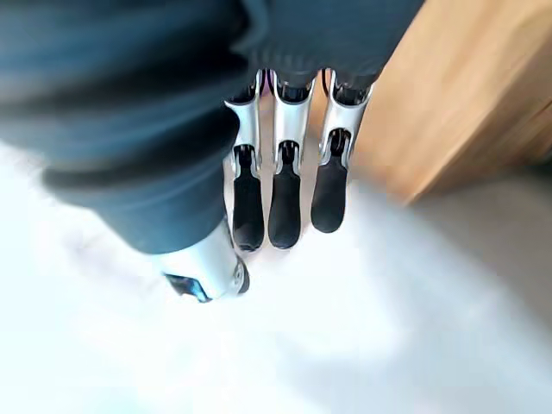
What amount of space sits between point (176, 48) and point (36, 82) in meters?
0.023

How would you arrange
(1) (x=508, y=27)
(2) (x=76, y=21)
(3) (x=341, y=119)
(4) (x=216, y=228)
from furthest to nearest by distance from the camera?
1. (1) (x=508, y=27)
2. (3) (x=341, y=119)
3. (4) (x=216, y=228)
4. (2) (x=76, y=21)

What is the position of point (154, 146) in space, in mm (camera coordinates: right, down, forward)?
(-24, -15, 54)

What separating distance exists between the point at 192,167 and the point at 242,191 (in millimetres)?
65

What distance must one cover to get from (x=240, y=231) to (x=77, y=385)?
21.7 cm

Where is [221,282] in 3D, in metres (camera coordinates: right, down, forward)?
(-0.020, 0.027, 0.109)

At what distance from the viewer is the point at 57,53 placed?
3.8 centimetres

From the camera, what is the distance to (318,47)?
60mm

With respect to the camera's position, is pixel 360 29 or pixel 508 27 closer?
pixel 360 29

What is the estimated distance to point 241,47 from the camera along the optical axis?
5.3cm

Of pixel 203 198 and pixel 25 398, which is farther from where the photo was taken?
pixel 25 398

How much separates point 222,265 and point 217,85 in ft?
0.225

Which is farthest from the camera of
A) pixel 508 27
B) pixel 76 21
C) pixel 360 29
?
pixel 508 27

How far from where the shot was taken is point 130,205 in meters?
0.060

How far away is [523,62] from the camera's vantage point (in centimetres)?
17.4

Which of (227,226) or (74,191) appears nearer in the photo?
(74,191)

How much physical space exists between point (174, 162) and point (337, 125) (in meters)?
0.090

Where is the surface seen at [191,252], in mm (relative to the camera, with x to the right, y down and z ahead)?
(-25, 11, 83)

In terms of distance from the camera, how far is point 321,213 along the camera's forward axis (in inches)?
4.84

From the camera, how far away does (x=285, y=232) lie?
13.3 cm

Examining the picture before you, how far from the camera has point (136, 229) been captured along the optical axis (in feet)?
0.227

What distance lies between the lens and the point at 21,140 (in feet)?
0.152
